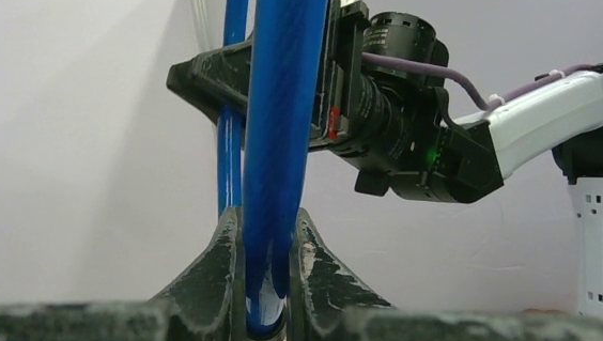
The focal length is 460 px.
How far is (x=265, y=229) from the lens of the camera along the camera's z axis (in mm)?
112

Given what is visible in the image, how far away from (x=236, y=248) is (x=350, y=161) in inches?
9.83

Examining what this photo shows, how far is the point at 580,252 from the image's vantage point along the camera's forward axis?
1.729 feet

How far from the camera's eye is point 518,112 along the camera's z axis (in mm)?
419

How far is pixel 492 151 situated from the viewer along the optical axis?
379 mm

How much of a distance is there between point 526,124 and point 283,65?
0.383 metres

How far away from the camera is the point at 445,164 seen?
0.358 m

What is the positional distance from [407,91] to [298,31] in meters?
0.271

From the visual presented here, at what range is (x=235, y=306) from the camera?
74mm

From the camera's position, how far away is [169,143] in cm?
103.2

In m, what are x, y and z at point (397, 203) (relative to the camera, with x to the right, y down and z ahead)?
(0.192, 0.067, 0.952)

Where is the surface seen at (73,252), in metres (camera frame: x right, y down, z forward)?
(-0.412, 0.148, 0.813)

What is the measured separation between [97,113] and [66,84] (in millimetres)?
79

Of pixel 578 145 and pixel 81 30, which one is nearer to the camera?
pixel 578 145

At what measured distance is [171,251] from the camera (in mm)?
1004

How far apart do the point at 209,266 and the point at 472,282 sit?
0.897m

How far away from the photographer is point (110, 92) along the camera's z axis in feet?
2.997

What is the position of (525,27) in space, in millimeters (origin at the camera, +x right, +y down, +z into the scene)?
(377, -242, 790)

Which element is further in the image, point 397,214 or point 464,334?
point 397,214

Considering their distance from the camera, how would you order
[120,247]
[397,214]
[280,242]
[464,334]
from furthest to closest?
[397,214] > [120,247] > [280,242] > [464,334]

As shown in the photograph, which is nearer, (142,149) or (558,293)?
(558,293)

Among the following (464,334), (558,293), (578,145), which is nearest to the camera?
(464,334)

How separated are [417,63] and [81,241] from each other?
2.366 feet
